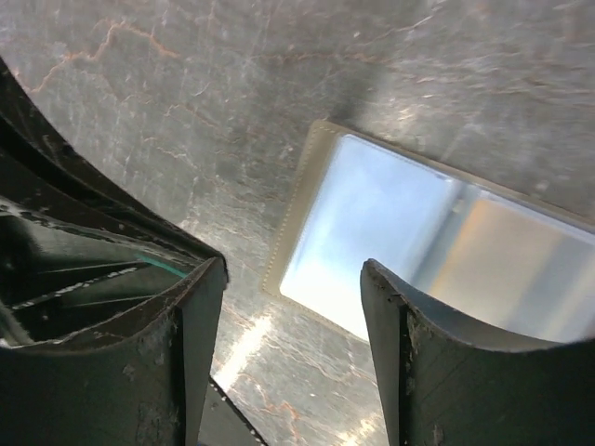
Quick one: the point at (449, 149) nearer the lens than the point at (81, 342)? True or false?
False
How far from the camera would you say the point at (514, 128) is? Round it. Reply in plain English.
The camera is 16 centimeters from the point at (514, 128).
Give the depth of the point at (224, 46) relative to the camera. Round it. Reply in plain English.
The depth is 23 centimeters.
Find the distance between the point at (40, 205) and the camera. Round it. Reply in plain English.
Roughly 12 centimeters from the viewpoint.
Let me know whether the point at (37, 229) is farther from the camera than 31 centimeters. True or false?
False
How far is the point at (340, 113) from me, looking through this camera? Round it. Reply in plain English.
Maybe 20 centimeters.
